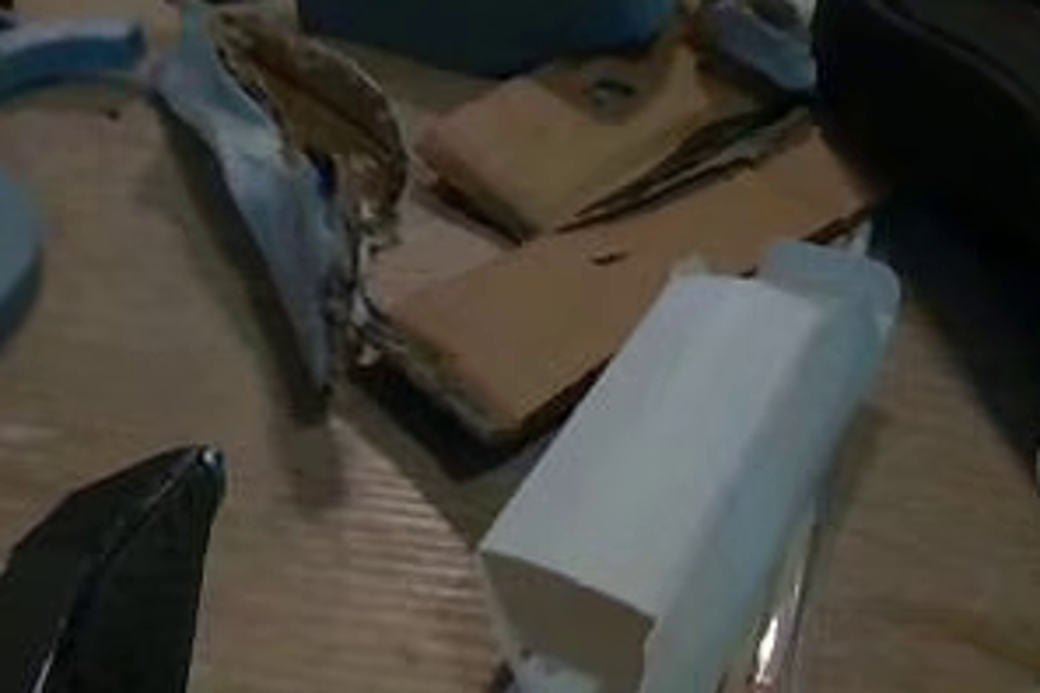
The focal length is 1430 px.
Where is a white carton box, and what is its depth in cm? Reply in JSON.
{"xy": [688, 439], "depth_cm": 22.3}
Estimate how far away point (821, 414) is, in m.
0.236
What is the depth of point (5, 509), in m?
0.238
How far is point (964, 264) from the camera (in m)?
0.305
